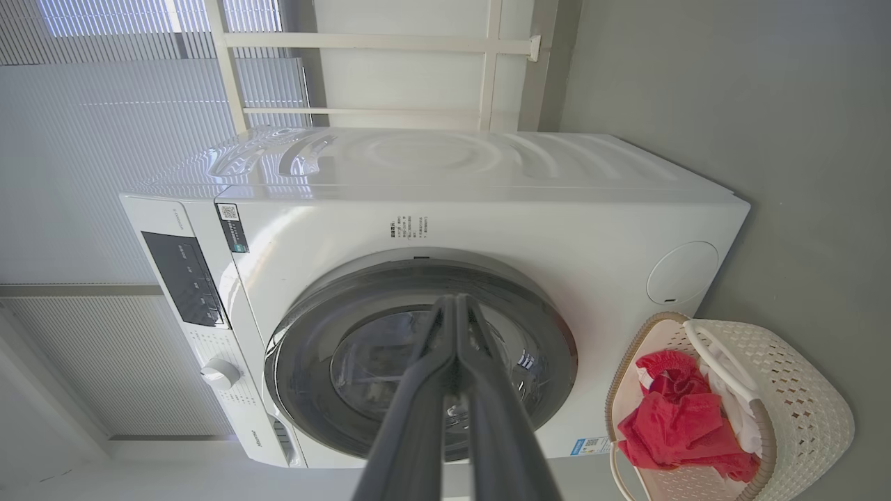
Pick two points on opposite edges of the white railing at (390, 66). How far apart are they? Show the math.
True size ≈ 73.7 cm
Edges: (219, 66), (495, 66)
Apparent size = 495 − 219 = 276 px
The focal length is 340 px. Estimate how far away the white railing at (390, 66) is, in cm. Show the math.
Distance from the camera = focal length × true size / apparent size = 340 × 73.7 / 276 = 90.8 cm
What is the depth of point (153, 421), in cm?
164.3
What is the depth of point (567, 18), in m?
0.85
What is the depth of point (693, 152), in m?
0.52
